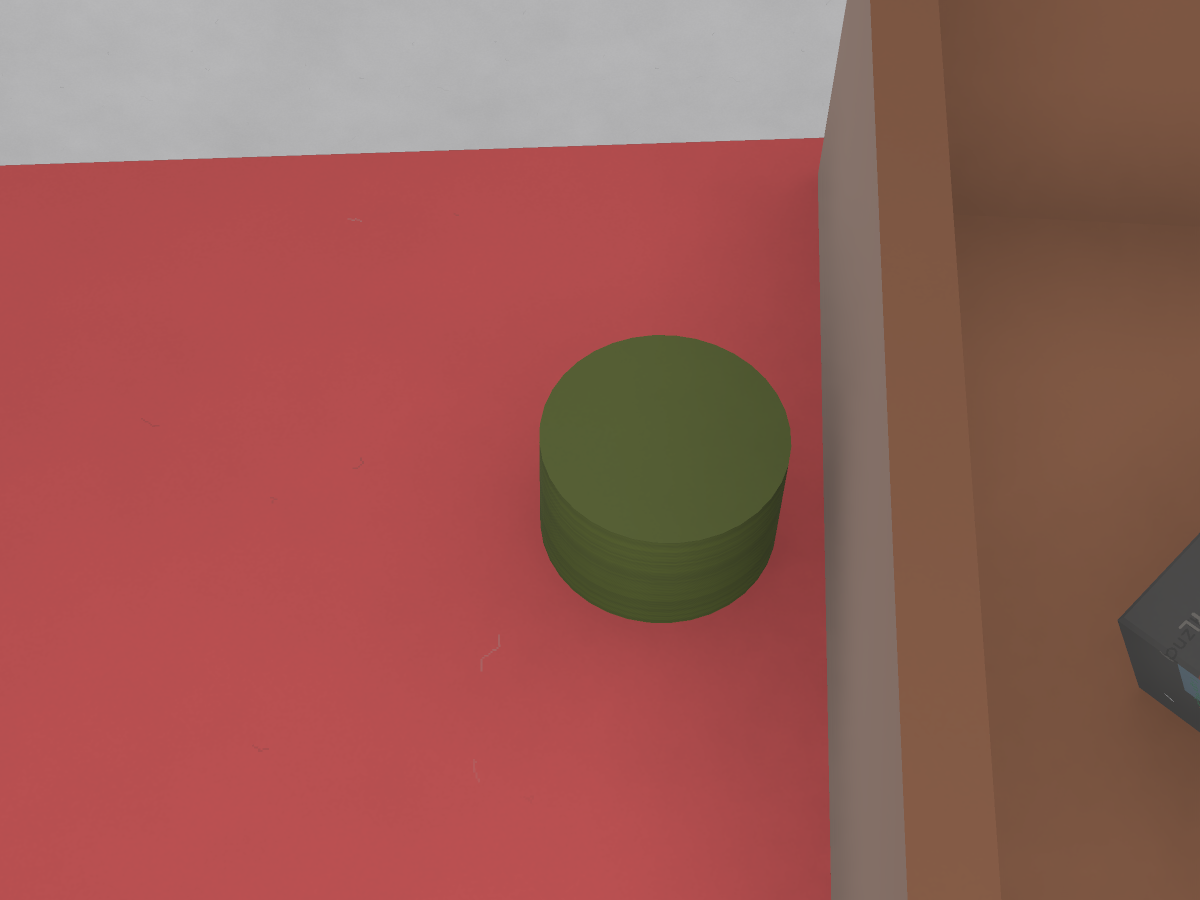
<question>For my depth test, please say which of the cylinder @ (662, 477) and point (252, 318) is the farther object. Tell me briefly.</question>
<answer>Farther: point (252, 318)</answer>
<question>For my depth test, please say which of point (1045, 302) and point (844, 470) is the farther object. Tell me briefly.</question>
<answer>Farther: point (1045, 302)</answer>
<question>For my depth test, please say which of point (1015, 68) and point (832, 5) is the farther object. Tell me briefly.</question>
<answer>Farther: point (832, 5)</answer>
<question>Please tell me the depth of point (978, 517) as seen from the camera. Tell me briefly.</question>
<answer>Point (978, 517) sits about 35.4 centimeters away.</answer>
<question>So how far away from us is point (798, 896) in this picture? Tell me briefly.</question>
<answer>Close to 31.6 centimeters.</answer>
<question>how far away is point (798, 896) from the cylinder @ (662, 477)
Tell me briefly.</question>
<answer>Around 7.3 centimeters, point to point.</answer>
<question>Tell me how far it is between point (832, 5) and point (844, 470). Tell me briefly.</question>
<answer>57.3 centimeters</answer>
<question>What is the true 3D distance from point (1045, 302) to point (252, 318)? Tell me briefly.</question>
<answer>Close to 15.6 centimeters.</answer>
